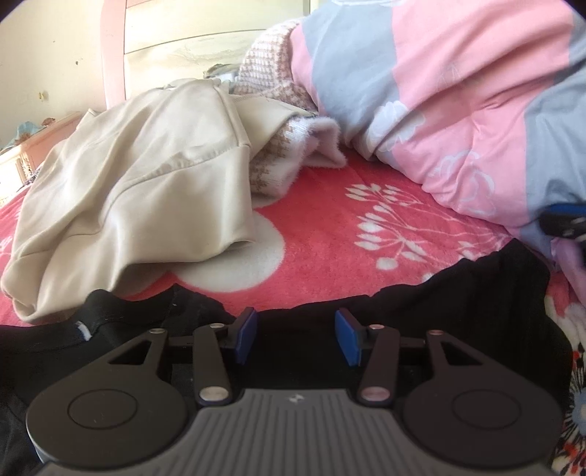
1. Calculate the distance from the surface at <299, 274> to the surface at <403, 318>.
Looks like 7.7 cm.
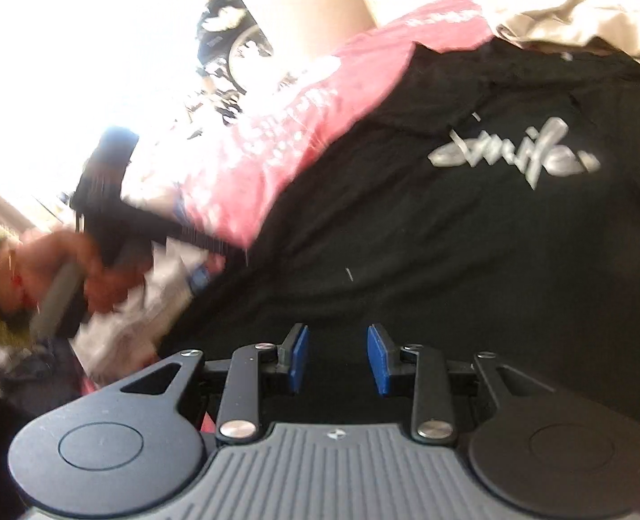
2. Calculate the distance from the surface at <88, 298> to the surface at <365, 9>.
Looks like 160.7 cm.
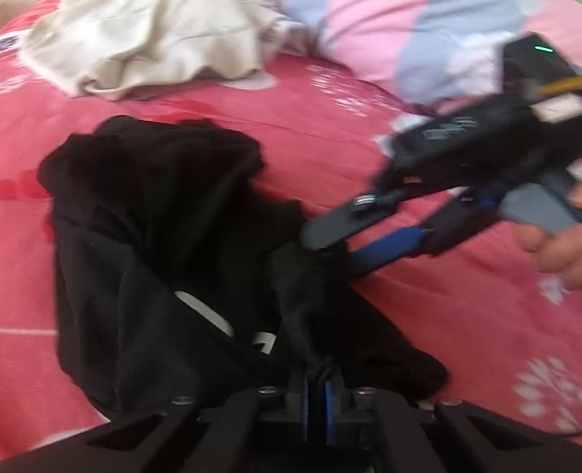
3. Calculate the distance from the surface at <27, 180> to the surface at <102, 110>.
Looks like 14.9 cm.
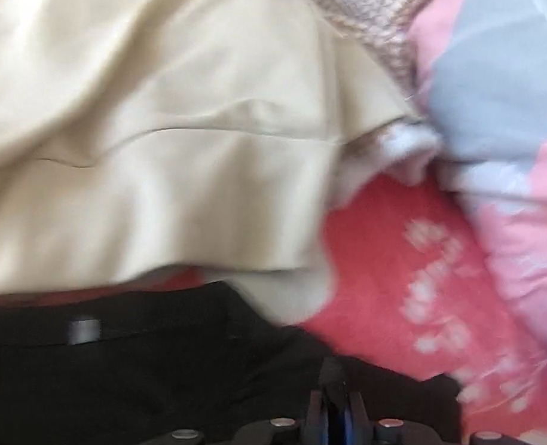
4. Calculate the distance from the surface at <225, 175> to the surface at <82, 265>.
Looks like 9.2 cm.
